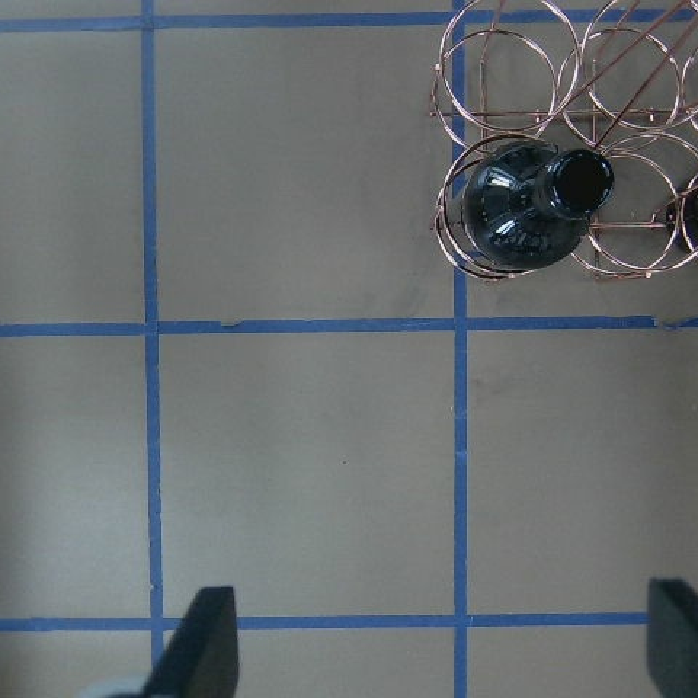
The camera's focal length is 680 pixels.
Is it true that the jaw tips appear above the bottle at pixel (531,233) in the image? no
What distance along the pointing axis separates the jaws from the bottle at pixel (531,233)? about 205 mm
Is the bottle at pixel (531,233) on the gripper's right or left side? right
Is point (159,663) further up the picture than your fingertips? no
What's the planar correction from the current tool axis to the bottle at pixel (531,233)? right by 63 mm; up by 96 mm
